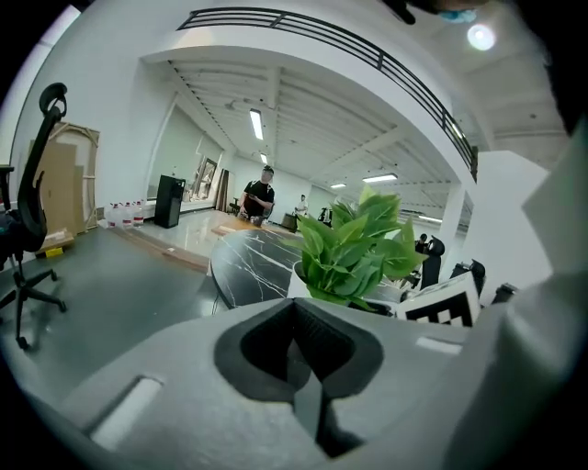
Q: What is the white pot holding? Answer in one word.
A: Plant
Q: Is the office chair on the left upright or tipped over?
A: Upright
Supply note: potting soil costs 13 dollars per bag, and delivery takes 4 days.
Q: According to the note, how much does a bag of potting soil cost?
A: 13 dollars
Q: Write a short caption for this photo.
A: A wide fisheye view of a bright indoor space with a leafy green plant near a gripper and a person in dark clothes in the background.
Q: Judging by depth only, is the plant at column 354, row 247 nearer to the viewer than the person at column 260, row 196? Answer yes or no.
A: yes
